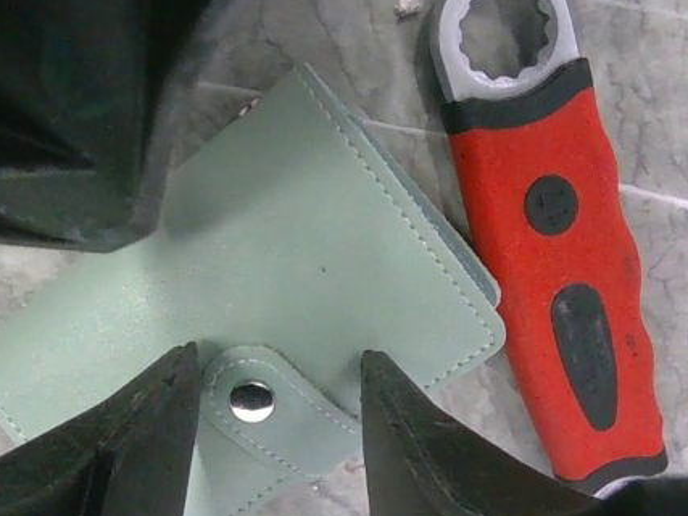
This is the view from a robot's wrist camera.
Need depth of the point at 571,441 from the camera.
[a] 0.09 m
[b] 0.37 m
[c] 0.18 m

c

Less than 0.2 m from the camera: is that where the point at 129,452 is?
[a] Yes
[b] No

a

depth from camera for the point at 29,371
[a] 0.15 m
[b] 0.04 m
[c] 0.08 m

a

Say the depth of the point at 468,173.
[a] 0.07 m
[b] 0.16 m
[c] 0.10 m
[d] 0.04 m

b

Looking at this photo, what's the depth of the point at 24,118?
[a] 0.13 m
[b] 0.03 m
[c] 0.05 m
[d] 0.08 m

d

Range to the point at 21,368?
[a] 0.10 m
[b] 0.15 m

b

